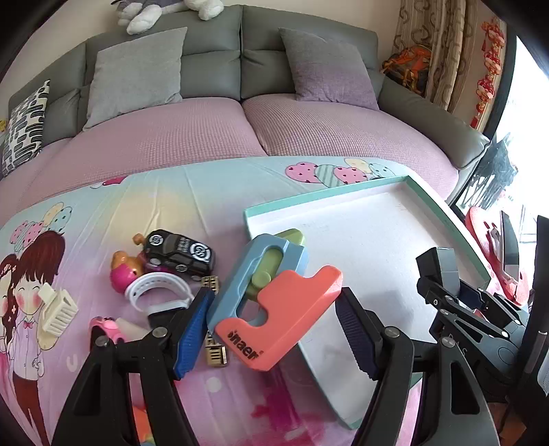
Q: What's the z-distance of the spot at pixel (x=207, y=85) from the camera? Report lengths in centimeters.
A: approx. 65.0 cm
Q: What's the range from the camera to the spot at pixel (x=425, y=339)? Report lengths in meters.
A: approx. 0.166 m
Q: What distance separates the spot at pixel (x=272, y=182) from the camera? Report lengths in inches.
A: approx. 11.9 in
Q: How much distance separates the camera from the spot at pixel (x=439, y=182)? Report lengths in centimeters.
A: approx. 56.1 cm
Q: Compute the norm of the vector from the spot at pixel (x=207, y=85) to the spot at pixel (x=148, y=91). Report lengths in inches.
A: approx. 9.7 in
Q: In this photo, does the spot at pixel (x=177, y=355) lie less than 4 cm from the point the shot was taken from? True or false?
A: false
